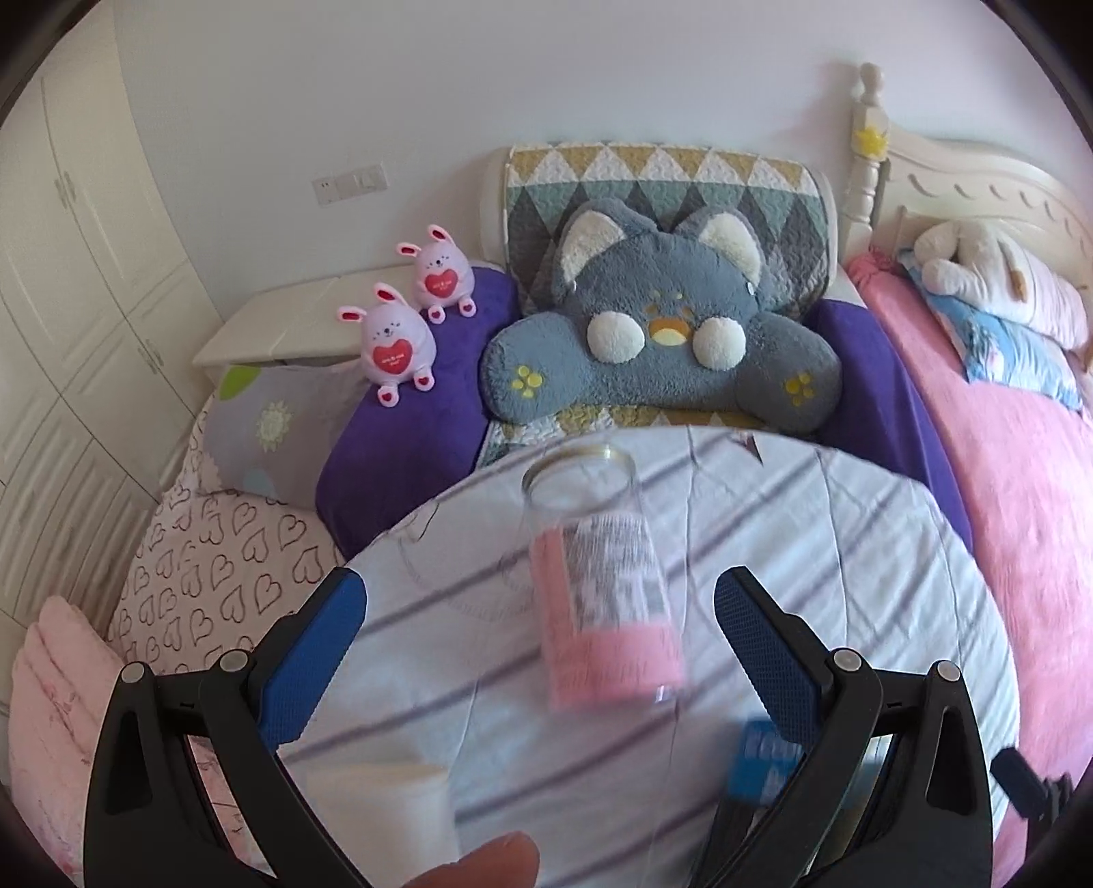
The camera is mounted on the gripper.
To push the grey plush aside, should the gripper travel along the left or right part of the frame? right
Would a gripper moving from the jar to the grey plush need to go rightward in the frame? yes
